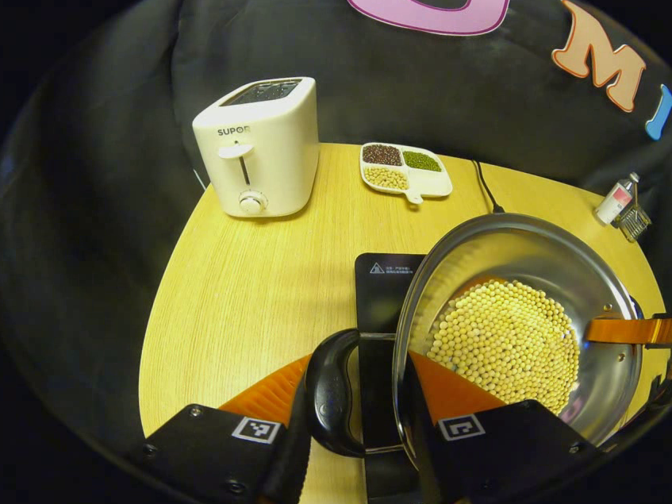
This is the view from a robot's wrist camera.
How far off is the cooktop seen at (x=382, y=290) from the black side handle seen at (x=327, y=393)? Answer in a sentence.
The actual distance between the black side handle seen at (x=327, y=393) and the cooktop seen at (x=382, y=290) is close to 12.2 centimetres.
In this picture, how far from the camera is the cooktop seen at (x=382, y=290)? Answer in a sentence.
The cooktop seen at (x=382, y=290) has a depth from the camera of 21.1 centimetres.
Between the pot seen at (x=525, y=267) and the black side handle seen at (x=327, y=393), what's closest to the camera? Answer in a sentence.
Of the pot seen at (x=525, y=267) and the black side handle seen at (x=327, y=393), nearest the camera position is the black side handle.
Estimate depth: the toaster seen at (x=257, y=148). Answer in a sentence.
The toaster seen at (x=257, y=148) lies at roughly 23.0 centimetres from the camera.
